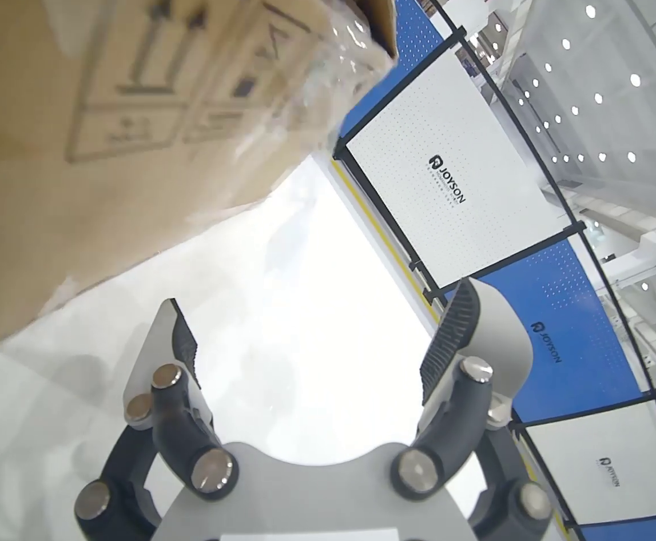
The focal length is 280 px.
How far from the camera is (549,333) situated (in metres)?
2.06

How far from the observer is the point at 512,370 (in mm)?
79

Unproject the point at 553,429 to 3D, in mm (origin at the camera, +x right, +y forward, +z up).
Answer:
(1892, 2194, -1341)

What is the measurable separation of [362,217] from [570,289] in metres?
1.58

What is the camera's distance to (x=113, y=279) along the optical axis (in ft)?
0.53

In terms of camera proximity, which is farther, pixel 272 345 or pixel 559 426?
pixel 559 426

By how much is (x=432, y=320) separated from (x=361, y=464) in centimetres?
219.5

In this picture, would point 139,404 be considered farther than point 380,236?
No

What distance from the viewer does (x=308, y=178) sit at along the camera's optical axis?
0.38 m

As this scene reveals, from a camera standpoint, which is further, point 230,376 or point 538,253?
point 538,253

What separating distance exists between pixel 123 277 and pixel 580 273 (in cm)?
251.9

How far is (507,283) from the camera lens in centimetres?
210.0

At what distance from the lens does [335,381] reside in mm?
247

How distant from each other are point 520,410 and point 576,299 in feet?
3.69

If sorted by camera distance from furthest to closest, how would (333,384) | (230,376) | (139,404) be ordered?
(333,384) → (230,376) → (139,404)

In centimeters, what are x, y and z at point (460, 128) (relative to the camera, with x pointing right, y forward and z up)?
(93.8, 192.0, 99.4)

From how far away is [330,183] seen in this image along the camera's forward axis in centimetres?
41.5

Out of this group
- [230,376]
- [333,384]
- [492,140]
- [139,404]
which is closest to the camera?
[139,404]

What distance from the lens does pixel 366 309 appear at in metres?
0.33

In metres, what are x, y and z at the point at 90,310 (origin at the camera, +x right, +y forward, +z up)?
(-0.131, 0.148, -0.023)

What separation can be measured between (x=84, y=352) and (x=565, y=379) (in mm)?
2915

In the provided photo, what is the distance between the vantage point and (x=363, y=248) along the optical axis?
0.40 m

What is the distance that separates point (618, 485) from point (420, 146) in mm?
3213
